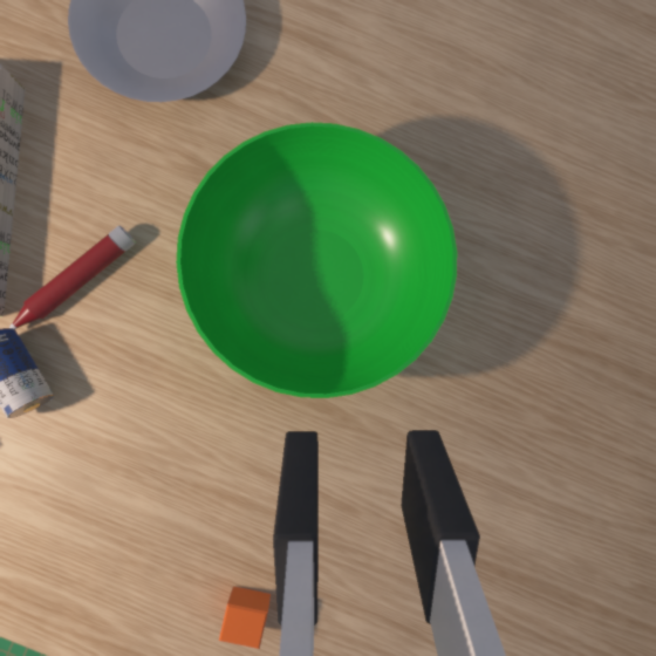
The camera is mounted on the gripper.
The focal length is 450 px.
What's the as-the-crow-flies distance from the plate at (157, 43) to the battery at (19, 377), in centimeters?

about 29.8 centimeters

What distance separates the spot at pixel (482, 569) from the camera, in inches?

about 14.4 inches

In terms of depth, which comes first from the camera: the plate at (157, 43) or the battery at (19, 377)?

the battery

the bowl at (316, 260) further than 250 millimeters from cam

yes

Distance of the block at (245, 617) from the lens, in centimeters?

about 32.5 centimeters

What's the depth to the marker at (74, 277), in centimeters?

about 35.2 centimeters

